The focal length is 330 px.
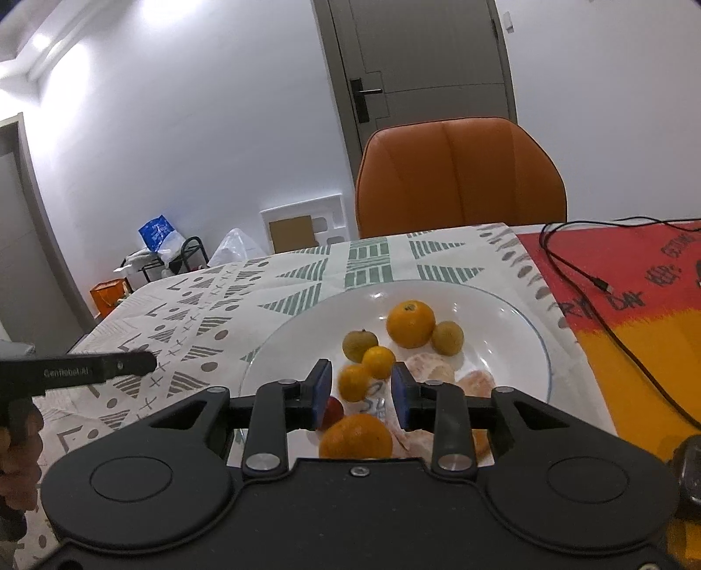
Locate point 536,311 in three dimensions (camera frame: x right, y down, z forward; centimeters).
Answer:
(14.8, 1.8, 24.8)

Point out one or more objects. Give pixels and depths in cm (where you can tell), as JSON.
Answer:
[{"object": "small orange", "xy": [354, 382], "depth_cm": 22.0}, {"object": "peeled segments", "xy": [432, 373]}, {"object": "white plate", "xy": [517, 350], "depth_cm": 19.8}]

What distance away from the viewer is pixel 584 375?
0.175 metres

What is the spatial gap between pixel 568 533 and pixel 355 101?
1.671 metres

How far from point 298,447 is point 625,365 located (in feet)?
0.828

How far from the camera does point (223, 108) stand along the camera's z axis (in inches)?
56.48

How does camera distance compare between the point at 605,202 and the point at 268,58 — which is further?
the point at 268,58

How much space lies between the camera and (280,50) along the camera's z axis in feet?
4.182

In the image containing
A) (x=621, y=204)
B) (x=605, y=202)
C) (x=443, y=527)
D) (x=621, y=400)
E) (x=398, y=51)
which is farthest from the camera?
(x=398, y=51)

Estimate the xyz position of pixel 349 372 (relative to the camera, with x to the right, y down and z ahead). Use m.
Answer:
(-0.008, 0.058, 0.225)

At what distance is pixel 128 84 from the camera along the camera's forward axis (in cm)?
131.7

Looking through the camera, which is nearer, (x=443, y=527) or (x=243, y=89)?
(x=443, y=527)

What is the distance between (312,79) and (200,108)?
646 millimetres

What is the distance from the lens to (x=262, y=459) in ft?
0.186

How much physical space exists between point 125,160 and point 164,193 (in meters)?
0.407

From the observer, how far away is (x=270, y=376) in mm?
228

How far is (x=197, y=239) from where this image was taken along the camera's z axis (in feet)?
5.864

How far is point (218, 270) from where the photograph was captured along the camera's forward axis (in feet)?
1.703
